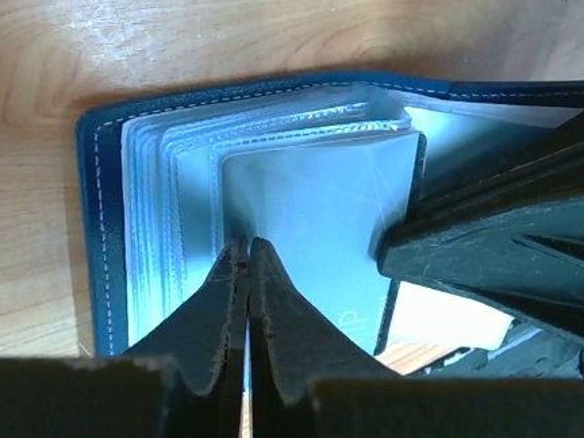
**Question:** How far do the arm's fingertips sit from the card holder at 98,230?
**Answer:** 3.7 centimeters

